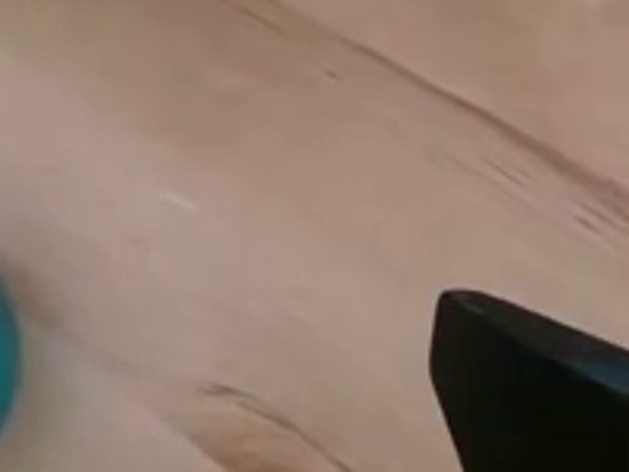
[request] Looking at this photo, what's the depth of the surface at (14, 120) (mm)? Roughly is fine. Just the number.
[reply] 235
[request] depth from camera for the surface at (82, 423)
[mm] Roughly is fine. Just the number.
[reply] 223
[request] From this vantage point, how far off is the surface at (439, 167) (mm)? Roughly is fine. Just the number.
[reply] 227
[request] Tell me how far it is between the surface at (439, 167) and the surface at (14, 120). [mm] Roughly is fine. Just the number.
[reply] 97
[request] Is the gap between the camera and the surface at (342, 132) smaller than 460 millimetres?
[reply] yes
